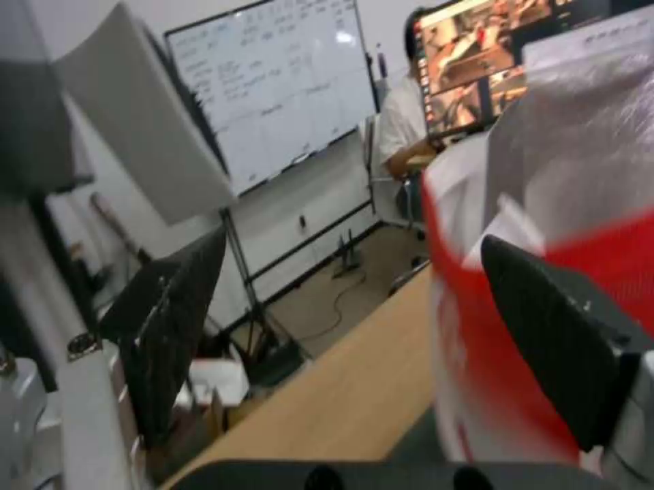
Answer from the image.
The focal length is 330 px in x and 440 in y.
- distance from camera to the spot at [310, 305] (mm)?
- Roughly 2824 mm.
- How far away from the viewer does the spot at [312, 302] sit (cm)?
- About 285.4 cm from the camera.
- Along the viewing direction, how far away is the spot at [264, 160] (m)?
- Estimated at 2.713 m.
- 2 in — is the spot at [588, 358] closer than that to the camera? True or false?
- False
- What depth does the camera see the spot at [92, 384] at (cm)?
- Close to 6.8 cm.
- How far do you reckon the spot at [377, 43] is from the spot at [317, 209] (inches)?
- Close to 53.7 in.
